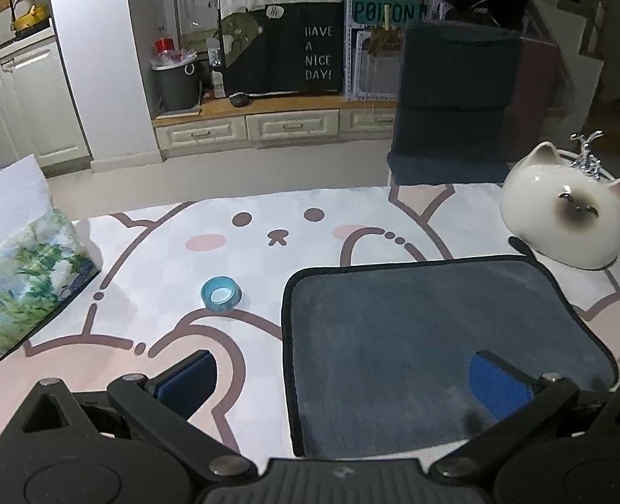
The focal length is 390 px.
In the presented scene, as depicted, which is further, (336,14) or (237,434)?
(336,14)

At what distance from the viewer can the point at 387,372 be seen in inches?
12.03

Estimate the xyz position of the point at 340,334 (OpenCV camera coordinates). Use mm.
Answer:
(27, 74, 339)

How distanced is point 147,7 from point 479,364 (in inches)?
85.59

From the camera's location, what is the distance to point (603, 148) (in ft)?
6.753

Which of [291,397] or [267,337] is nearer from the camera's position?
[291,397]

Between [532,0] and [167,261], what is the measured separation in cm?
208.3

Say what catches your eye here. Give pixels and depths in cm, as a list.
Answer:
- tissue pack (15,270): 33.1 cm
- blue tape roll (221,293): 38.0 cm
- tablecloth (293,239): 44.2 cm
- dark grey towel (427,332): 33.6 cm
- white ceramic cat bowl (571,218): 36.1 cm

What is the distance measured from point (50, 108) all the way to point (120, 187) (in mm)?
678

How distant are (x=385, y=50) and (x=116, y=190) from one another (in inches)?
61.72

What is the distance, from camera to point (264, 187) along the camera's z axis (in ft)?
5.905

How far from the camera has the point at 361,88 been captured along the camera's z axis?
184.7cm

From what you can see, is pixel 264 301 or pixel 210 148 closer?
pixel 264 301

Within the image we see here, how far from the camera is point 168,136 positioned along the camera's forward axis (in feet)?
6.379

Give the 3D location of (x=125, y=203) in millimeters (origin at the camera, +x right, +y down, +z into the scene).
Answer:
(-940, -247, 1788)

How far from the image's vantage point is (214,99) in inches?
77.80

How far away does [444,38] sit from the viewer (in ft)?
2.925

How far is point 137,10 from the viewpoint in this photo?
1.498 meters
